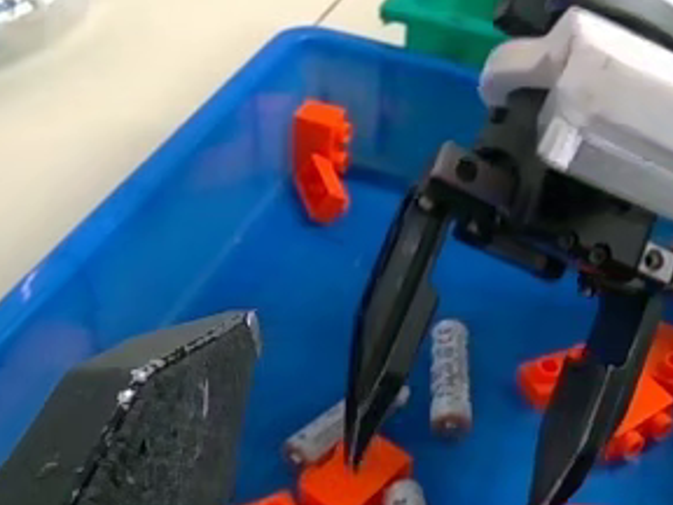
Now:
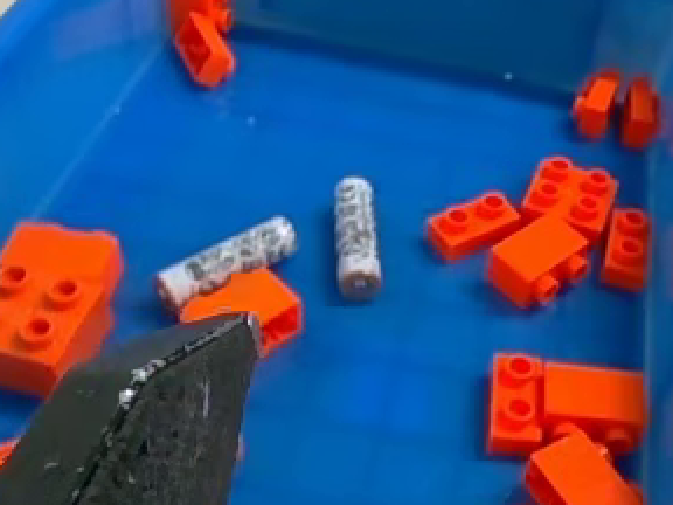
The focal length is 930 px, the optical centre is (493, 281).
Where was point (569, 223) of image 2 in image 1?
[656, 379]
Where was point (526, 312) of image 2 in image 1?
[610, 466]
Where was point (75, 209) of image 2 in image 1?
hidden
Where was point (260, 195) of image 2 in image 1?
hidden
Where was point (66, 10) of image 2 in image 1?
[205, 152]
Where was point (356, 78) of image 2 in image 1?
hidden
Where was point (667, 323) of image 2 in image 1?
out of view
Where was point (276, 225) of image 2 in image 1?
hidden
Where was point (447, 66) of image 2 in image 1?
hidden
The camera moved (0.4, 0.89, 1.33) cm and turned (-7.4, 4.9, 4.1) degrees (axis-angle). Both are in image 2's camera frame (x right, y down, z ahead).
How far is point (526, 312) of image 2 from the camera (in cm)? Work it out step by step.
Match in image 1: (610, 466)
Lens distortion: small
With the camera's turn undone = (610, 466) rotated by (7.4, -4.9, -4.1) degrees = (537, 337)
Disparity in y = 337 − 312 = 25 px
Pixels from centre = 337 − 281 = 56 px
Depth = (focal length × move down − pixels from centre × move ahead) / disparity = (930 × 0.89 − 56 × 1.33) / 25 = (827.7 − 74.48) / 25 = 753.22 / 25 = 30.1 cm
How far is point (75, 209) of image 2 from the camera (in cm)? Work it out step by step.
Match in image 1: hidden, so can't triangulate
Depth ≈ 30.2 cm
